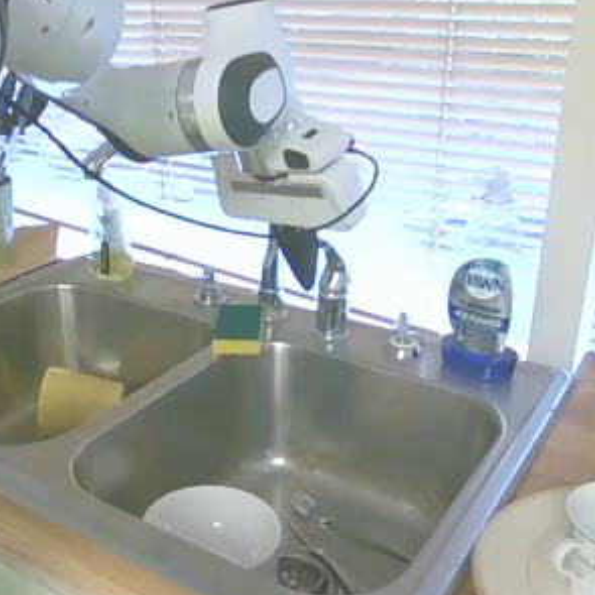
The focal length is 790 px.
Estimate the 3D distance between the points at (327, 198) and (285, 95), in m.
0.12
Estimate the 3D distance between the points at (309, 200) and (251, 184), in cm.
8.8
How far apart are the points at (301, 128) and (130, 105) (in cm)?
18.8
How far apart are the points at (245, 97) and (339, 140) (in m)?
0.14
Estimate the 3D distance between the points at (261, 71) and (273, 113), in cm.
4.4
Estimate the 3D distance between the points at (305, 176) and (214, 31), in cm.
17.4
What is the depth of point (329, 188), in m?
0.83
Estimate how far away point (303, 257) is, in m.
0.94
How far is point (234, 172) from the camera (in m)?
0.93
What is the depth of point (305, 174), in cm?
84.2
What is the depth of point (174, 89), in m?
0.75
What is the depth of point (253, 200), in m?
0.94
